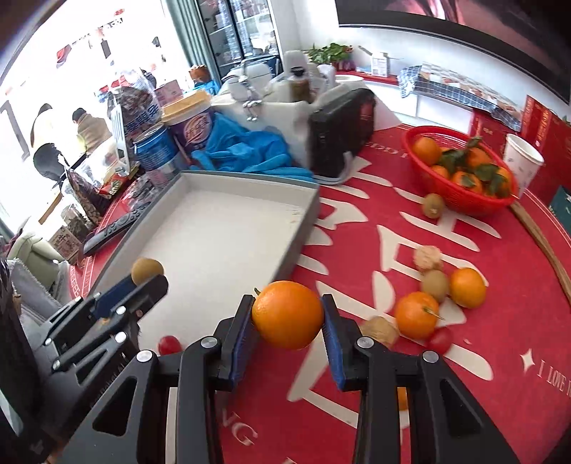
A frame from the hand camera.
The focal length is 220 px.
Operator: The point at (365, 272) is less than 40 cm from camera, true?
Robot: Yes.
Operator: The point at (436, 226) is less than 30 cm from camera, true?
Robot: Yes.
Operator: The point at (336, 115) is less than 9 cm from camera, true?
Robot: No.
